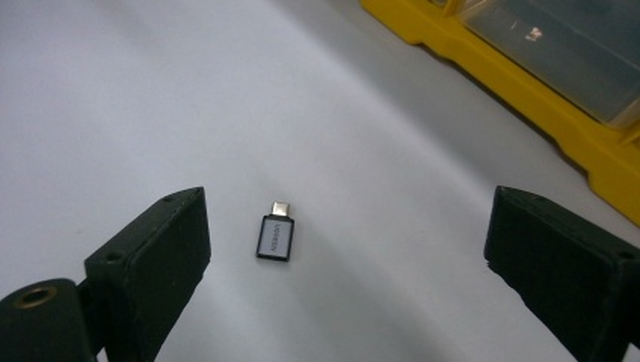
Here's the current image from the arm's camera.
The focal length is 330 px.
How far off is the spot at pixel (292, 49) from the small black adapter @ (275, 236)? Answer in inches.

5.0 inches

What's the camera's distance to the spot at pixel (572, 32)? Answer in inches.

6.5 inches

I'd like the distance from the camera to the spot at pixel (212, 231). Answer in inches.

5.7 inches

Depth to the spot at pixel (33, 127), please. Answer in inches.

6.2 inches

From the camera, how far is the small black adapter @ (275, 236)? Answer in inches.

5.7 inches

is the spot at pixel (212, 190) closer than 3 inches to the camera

No

